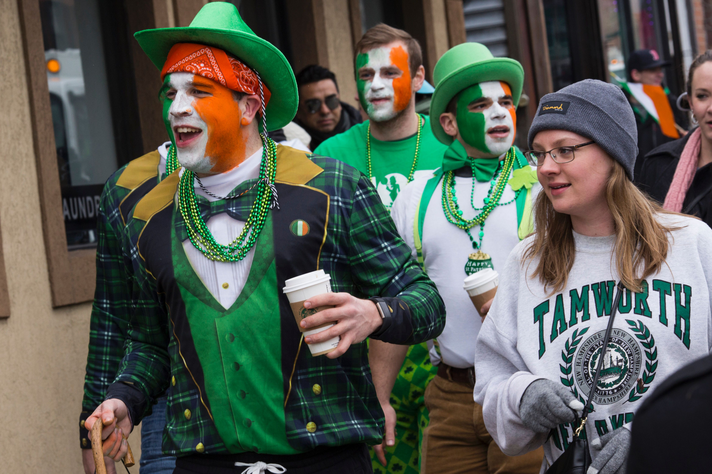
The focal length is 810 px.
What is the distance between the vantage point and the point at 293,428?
7.54ft

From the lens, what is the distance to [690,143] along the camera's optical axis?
4.10 meters

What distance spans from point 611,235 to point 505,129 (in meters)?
1.53

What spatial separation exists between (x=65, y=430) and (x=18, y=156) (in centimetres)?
144

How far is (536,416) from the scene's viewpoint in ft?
7.07

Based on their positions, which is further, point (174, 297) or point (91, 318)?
point (91, 318)

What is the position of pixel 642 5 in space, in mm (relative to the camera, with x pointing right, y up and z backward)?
(4826, 3912, -13609)

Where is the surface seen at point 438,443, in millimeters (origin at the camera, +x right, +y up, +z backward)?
(369, -920, -3600)

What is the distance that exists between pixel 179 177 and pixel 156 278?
39cm

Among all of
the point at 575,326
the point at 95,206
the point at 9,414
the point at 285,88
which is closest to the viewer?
the point at 575,326

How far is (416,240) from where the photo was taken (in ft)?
12.1

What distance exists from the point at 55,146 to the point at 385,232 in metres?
2.64

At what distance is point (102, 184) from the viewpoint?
4.98 metres

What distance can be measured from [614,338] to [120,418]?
56.0 inches

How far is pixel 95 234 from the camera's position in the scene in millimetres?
4824

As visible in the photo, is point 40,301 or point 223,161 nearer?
point 223,161

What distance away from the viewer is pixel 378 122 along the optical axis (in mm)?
4668

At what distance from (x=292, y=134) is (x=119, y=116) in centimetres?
116

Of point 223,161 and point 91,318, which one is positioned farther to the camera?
point 91,318

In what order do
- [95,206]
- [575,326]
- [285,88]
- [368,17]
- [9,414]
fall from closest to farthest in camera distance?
[575,326], [285,88], [9,414], [95,206], [368,17]

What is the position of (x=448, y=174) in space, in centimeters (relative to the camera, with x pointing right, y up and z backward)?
(44, 30, -384)

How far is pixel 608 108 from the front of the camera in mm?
2393

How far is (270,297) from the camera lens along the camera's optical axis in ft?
7.71
